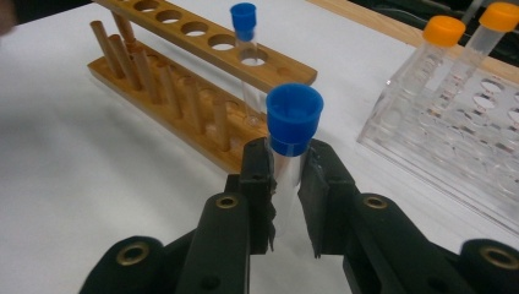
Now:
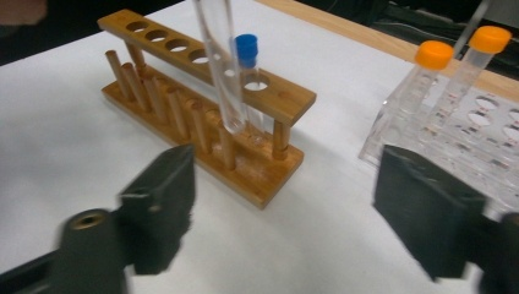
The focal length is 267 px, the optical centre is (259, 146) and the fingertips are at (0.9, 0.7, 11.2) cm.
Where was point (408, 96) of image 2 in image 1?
[413, 77]
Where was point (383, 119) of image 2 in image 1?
[385, 100]
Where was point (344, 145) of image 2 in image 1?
[342, 128]
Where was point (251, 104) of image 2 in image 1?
[247, 81]
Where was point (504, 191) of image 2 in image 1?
[505, 177]
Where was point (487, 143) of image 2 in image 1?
[492, 127]
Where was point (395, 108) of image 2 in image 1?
[399, 89]
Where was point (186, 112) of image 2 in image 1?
[178, 90]
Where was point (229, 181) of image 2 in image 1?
[223, 163]
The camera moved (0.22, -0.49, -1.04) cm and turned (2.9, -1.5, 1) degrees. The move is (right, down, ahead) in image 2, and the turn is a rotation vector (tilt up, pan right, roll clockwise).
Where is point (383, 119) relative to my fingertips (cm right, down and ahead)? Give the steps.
Same point in image 1: (385, 100)
Lens distortion: small
Without the rotation = (385, 100) rotated by (-2.9, 1.5, -1) degrees = (392, 111)
Disparity in x = 392 - 383 = 9 px, too small to triangulate
Depth ≈ 22.3 cm
Right of the camera ≈ 10.5 cm
Down from the camera ≈ -2.3 cm
From the fingertips = (right, down, depth) - fingertips = (10.5, -2.3, 22.3) - (0.9, 0.7, 11.2) = (9.6, -3.0, 11.1) cm
Between the fingers? no
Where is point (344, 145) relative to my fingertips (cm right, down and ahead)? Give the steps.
Same point in image 1: (342, 128)
Lens distortion: small
Without the rotation = (342, 128) rotated by (-2.9, 1.5, -1) degrees = (349, 140)
Disparity in x = 349 - 344 = 5 px, too small to triangulate
Depth ≈ 28.1 cm
Right of the camera = (x - centre x) · depth / focal length = (344 - 259) · 28.1 / 267 = 8.9 cm
Down from the camera = (y - centre y) · depth / focal length = (145 - 146) · 28.1 / 267 = -0.1 cm
From the fingertips = (right, down, depth) - fingertips = (8.9, -0.1, 28.1) - (0.9, 0.7, 11.2) = (8.0, -0.8, 16.9) cm
Between the fingers? no
